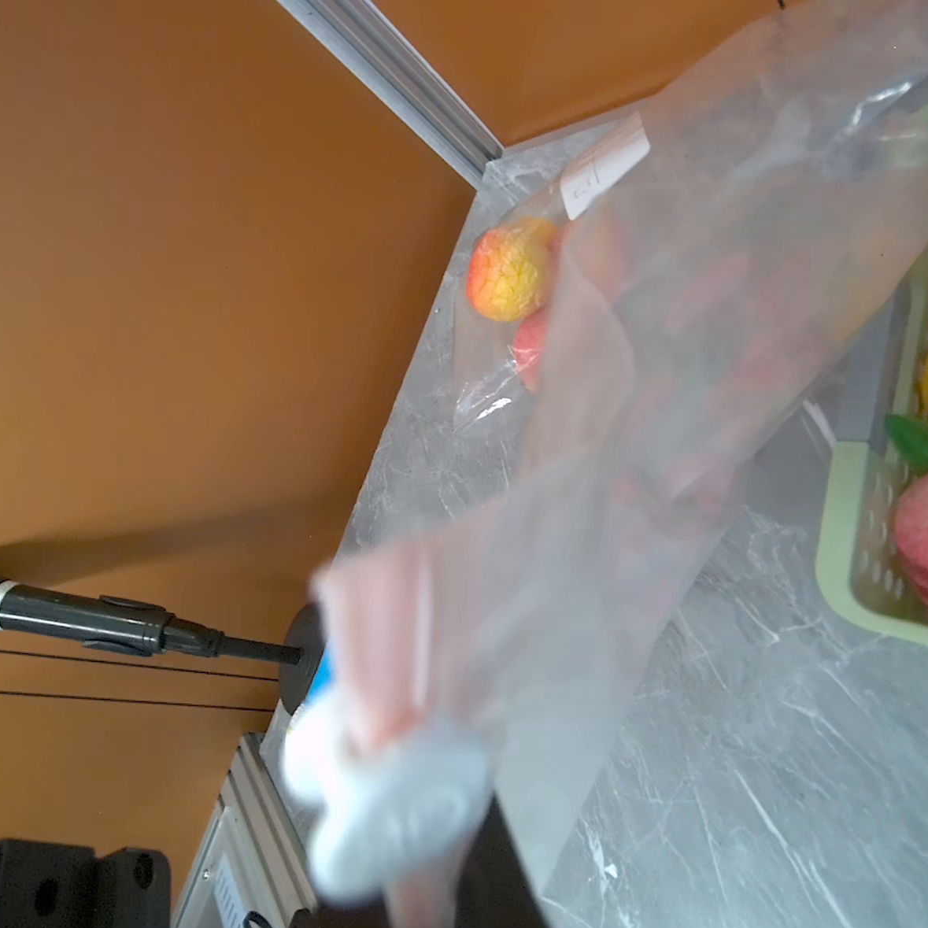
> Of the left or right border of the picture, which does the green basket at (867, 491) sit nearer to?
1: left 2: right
2
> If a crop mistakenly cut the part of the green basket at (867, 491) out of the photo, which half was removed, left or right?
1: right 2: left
1
